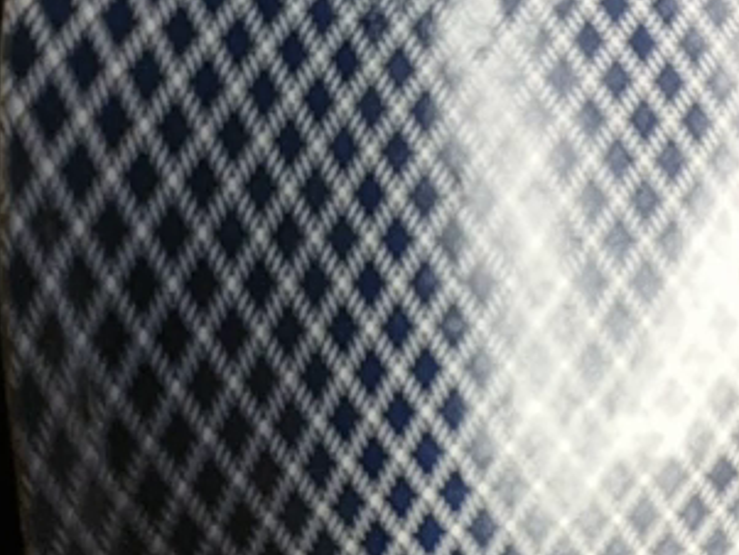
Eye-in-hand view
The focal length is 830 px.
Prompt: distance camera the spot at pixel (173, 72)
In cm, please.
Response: 5.0 cm

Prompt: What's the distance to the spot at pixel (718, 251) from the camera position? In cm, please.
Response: 5.7 cm

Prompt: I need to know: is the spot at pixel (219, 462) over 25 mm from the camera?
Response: yes

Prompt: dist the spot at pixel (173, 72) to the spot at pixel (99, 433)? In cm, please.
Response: 2.3 cm

